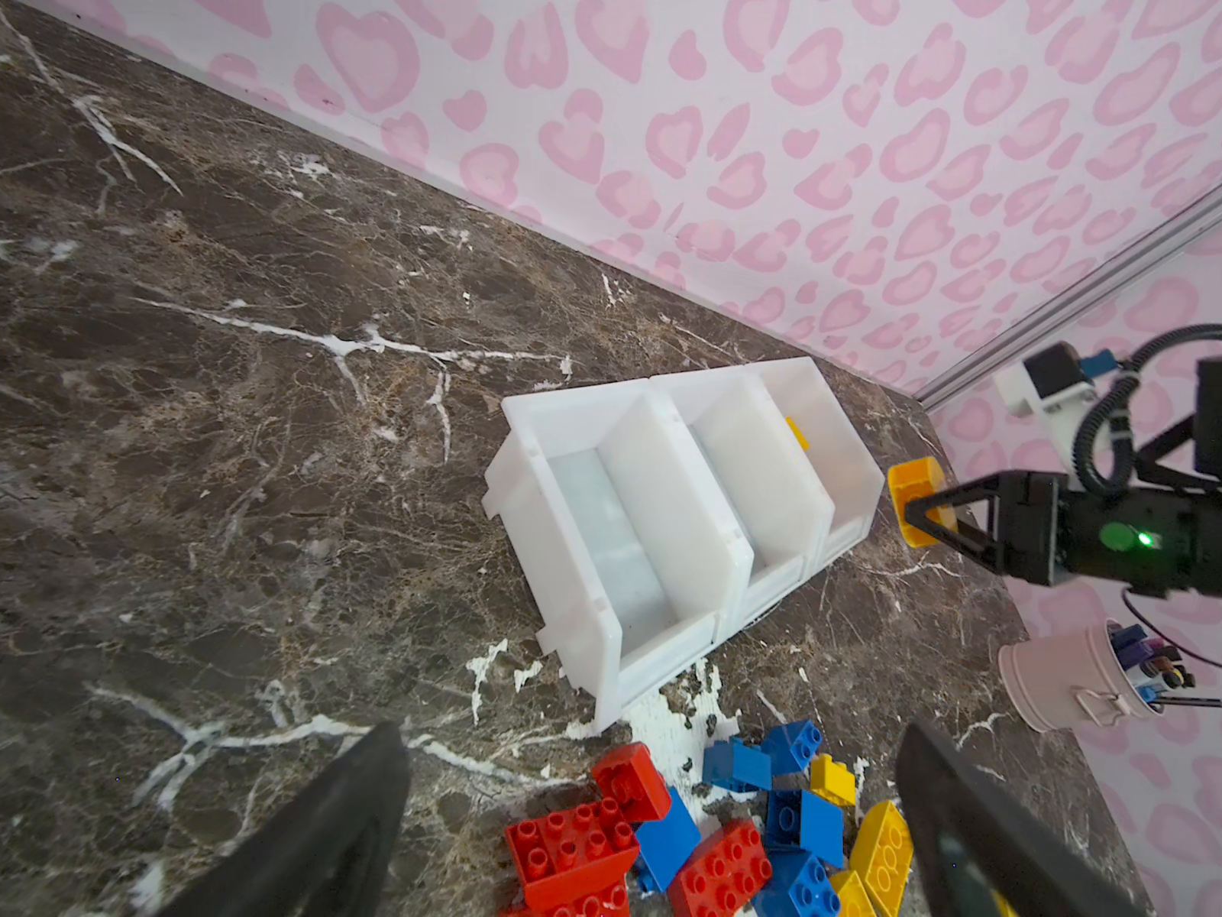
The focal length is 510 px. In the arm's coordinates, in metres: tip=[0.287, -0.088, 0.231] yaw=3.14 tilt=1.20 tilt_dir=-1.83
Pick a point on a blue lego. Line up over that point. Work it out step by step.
Blue lego: at (668, 838)
Spot straight below the gripper: (392, 825)
Gap right in the image ≈ 0.147 m
Gap up in the image ≈ -0.002 m
Image right, in the arm's axes = (cos(yaw), sin(yaw)) = (cos(3.14), sin(3.14)) = (-1.000, 0.002)
Image up, in the arm's axes = (-sin(yaw), cos(yaw)) = (-0.002, -1.000)
Move = gap right * image right + gap up * image up = 0.147 * (-1.000, 0.002) + (-0.002) * (-0.002, -1.000) = (-0.147, 0.002) m
Goal = tip + move = (0.287, -0.088) + (-0.147, 0.002) = (0.140, -0.086) m
Distance to move = sqrt((-0.147)^2 + 0.002^2) = 0.147 m
Lined up before the move (within 0.02 m)? 0.147 >= 0.02, so no
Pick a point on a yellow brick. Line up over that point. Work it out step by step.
Yellow brick: at (882, 851)
Spot straight below the gripper: (392, 825)
Gap right in the image ≈ 0.328 m
Gap up in the image ≈ -0.005 m
Image right, in the arm's axes = (cos(yaw), sin(yaw)) = (cos(3.14), sin(3.14)) = (-1.000, 0.002)
Image up, in the arm's axes = (-sin(yaw), cos(yaw)) = (-0.002, -1.000)
Move = gap right * image right + gap up * image up = 0.328 * (-1.000, 0.002) + (-0.005) * (-0.002, -1.000) = (-0.328, 0.006) m
Goal = tip + move = (0.287, -0.088) + (-0.328, 0.006) = (-0.041, -0.082) m
Distance to move = sqrt((-0.328)^2 + 0.006^2) = 0.328 m
Lined up before the move (within 0.02 m)? 0.328 >= 0.02, so no
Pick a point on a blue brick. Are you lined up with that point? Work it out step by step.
Blue brick: at (735, 766)
Spot straight below the gripper: (392, 825)
Gap right in the image ≈ 0.188 m
Gap up in the image ≈ 0.033 m
Image right, in the arm's axes = (cos(yaw), sin(yaw)) = (cos(3.14), sin(3.14)) = (-1.000, 0.002)
Image up, in the arm's axes = (-sin(yaw), cos(yaw)) = (-0.002, -1.000)
Move = gap right * image right + gap up * image up = 0.188 * (-1.000, 0.002) + 0.033 * (-0.002, -1.000) = (-0.188, -0.033) m
Goal = tip + move = (0.287, -0.088) + (-0.188, -0.033) = (0.099, -0.121) m
Distance to move = sqrt((-0.188)^2 + (-0.033)^2) = 0.191 m
Lined up (within 0.02 m)? 0.191 >= 0.02, so no
